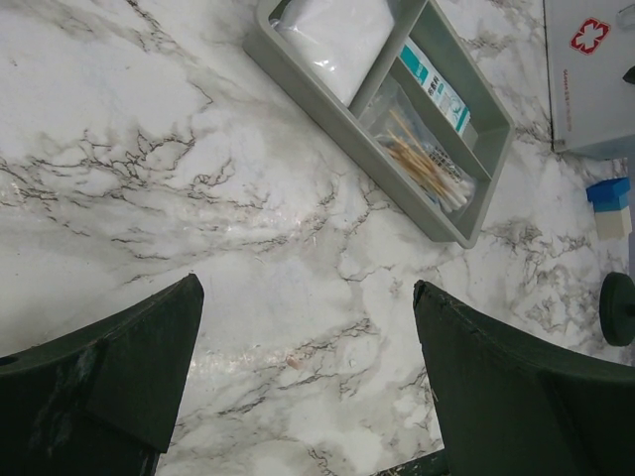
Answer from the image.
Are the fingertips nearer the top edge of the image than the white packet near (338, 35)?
no
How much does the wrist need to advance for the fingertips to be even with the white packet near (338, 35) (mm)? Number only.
176
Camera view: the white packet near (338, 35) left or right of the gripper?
right
